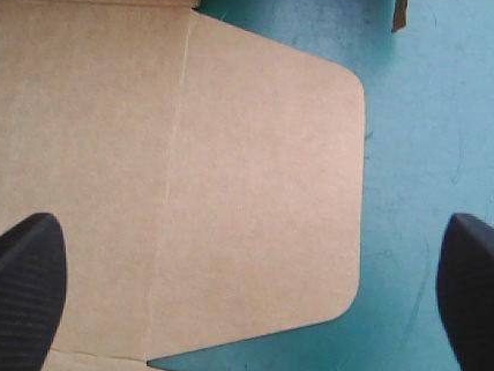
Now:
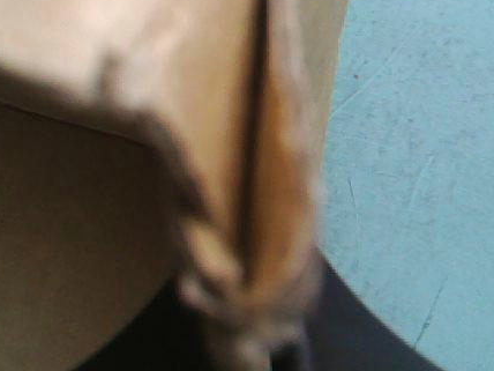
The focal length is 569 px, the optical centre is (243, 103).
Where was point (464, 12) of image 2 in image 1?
out of view
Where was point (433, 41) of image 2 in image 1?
out of view
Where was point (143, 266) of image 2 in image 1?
out of view
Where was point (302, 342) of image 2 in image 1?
on the gripper
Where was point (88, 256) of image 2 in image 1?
out of view
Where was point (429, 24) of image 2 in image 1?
out of view
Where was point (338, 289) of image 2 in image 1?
on the gripper
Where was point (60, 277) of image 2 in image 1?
out of view
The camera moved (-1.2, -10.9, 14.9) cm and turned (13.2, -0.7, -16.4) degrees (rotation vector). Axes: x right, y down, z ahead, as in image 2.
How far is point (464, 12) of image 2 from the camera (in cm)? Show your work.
Match in image 1: out of view, so can't triangulate
Depth ≈ 27.8 cm
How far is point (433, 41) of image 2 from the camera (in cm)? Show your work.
Match in image 1: out of view, so can't triangulate
Depth ≈ 26.9 cm
